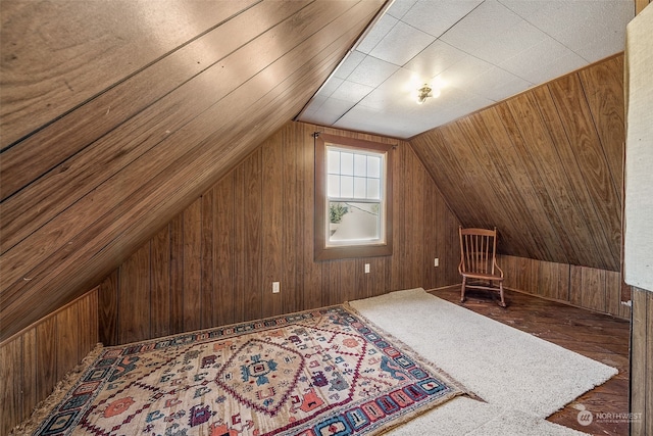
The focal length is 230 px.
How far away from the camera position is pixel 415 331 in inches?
87.6

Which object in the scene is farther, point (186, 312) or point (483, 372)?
point (186, 312)

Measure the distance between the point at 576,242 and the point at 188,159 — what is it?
153 inches

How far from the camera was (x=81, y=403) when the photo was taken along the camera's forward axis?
1.40 m

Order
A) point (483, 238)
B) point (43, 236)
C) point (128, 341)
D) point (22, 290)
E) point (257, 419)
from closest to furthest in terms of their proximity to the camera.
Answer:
point (43, 236) < point (22, 290) < point (257, 419) < point (128, 341) < point (483, 238)

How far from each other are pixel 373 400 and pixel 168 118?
68.7 inches

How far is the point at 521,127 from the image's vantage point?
7.07 feet

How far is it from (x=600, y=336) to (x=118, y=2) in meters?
3.60

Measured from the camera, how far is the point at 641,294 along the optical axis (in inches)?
30.4

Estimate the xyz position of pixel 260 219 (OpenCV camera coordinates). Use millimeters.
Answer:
(-716, 11, 2506)

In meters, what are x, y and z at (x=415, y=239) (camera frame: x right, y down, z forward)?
(1.31, 0.32, 3.39)

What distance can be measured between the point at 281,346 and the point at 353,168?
2192 millimetres

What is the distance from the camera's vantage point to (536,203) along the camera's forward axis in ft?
8.57

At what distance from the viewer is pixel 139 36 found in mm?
398

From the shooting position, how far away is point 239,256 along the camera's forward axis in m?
2.41

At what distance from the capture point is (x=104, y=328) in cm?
200

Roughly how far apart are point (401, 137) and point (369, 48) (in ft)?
6.30

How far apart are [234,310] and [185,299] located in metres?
0.47

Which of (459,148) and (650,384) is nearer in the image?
(650,384)

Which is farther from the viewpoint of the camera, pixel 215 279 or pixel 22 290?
pixel 215 279

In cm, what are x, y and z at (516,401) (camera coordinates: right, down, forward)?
(114, 110, 138)

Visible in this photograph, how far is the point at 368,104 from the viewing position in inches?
88.4

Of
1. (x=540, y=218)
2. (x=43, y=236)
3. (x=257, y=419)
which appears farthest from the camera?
(x=540, y=218)
